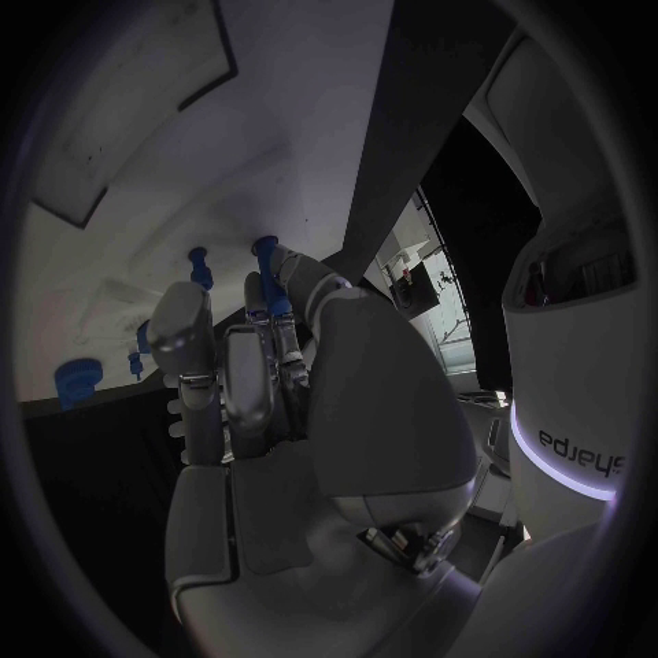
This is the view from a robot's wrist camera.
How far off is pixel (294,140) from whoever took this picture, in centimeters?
7.3cm.
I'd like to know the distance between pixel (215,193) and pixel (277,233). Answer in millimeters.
61mm.
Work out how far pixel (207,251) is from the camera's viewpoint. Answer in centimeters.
10.1cm.
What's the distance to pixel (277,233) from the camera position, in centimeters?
13.1cm.
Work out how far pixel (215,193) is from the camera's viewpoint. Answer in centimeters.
7.3cm.
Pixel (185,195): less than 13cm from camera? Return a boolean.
True
